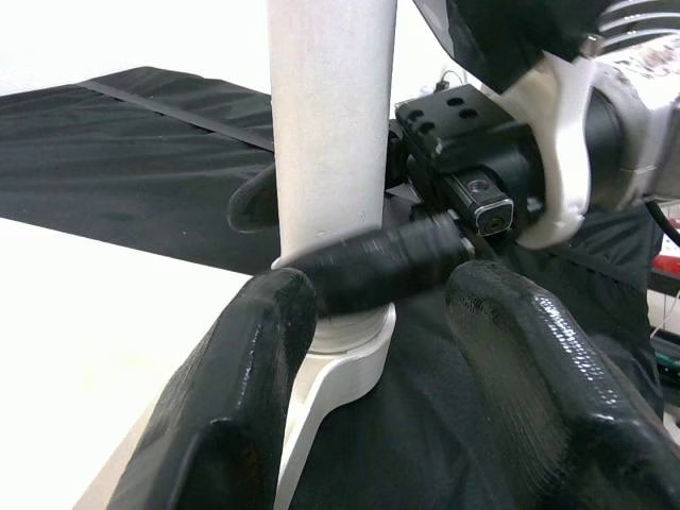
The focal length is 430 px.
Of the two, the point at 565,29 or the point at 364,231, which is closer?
the point at 565,29

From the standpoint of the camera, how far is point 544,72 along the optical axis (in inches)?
4.57

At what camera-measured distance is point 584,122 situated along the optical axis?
5.55 inches

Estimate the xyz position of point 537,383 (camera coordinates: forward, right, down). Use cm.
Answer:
(6.2, 2.8, 1.9)

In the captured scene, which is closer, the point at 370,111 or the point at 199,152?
the point at 370,111

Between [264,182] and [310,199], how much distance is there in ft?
0.196

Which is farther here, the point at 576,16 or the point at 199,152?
the point at 199,152

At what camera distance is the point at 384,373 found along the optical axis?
19.3cm

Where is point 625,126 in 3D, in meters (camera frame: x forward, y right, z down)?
(0.141, 0.094, -0.043)

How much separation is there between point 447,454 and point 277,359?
0.123 meters

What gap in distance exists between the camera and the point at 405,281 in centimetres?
12.4

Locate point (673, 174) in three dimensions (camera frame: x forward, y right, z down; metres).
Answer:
(0.151, 0.118, -0.028)

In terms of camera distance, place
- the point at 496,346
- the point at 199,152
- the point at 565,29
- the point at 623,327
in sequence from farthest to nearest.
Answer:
the point at 199,152, the point at 623,327, the point at 565,29, the point at 496,346

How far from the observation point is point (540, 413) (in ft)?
0.200

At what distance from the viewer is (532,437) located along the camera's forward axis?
0.062m

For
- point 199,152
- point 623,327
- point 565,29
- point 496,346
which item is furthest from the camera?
point 199,152

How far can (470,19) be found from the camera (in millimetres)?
103

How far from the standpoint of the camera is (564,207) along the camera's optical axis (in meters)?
0.133

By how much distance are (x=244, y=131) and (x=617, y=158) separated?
0.292 metres

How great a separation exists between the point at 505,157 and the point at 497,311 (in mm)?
74

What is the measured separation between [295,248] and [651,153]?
0.125 metres

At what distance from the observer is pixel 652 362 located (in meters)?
0.210

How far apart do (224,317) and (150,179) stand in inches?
10.05
